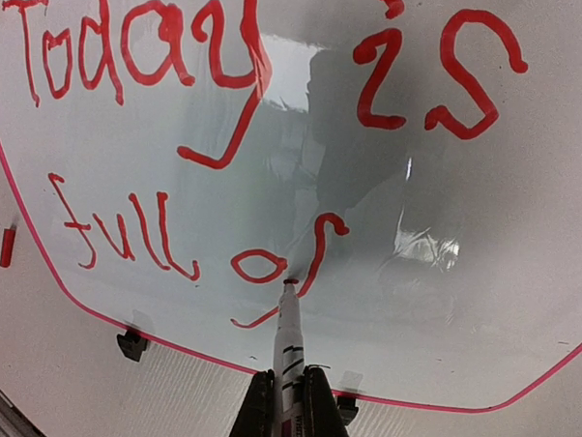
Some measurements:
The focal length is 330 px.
> Depth to pixel [341, 188], please.
[A] 10.8 cm
[B] 28.0 cm
[C] 17.4 cm
[D] 45.0 cm
A
> How far from the camera would you say pixel [429, 244] is?
[A] 4.6 cm
[B] 7.2 cm
[C] 11.4 cm
C
> I wonder if pixel [472, 308] is further away from the camera than pixel [419, 428].
[A] Yes
[B] No
B
> Is pixel [230, 160] or pixel [104, 352] the nearer one?
[A] pixel [104, 352]
[B] pixel [230, 160]
B
